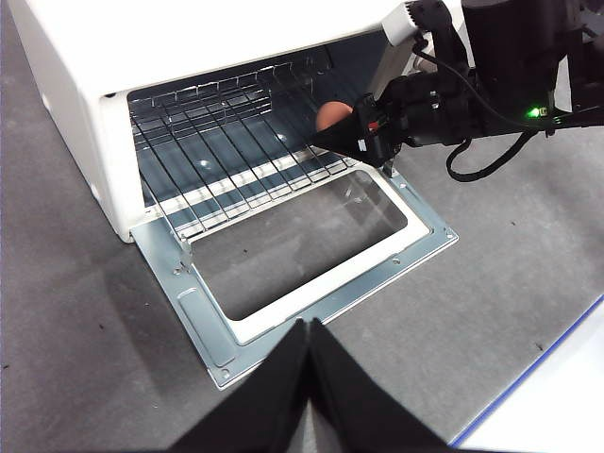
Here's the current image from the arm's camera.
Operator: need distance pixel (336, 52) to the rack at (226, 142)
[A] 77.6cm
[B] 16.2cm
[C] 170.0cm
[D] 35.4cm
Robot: [B] 16.2cm
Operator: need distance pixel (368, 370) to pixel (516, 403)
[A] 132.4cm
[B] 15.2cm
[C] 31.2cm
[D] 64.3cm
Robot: [B] 15.2cm
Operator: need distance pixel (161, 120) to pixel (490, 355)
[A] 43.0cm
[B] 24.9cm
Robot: [A] 43.0cm
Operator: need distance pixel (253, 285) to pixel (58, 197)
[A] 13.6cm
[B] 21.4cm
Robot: [B] 21.4cm
